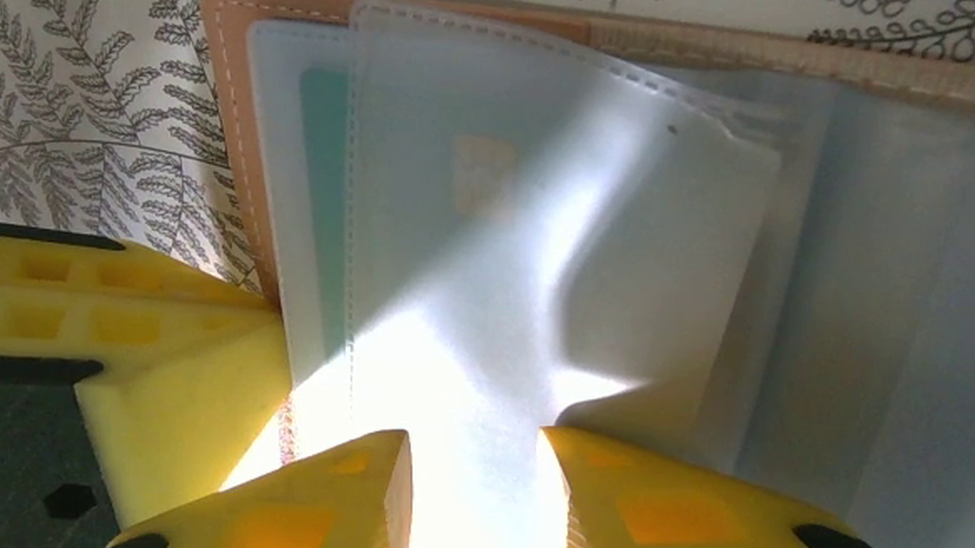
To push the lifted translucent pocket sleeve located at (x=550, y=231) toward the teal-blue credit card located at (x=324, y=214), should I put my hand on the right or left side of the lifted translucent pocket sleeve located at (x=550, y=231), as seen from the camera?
right
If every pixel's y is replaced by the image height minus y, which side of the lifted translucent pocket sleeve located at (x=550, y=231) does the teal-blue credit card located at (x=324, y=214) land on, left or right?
left
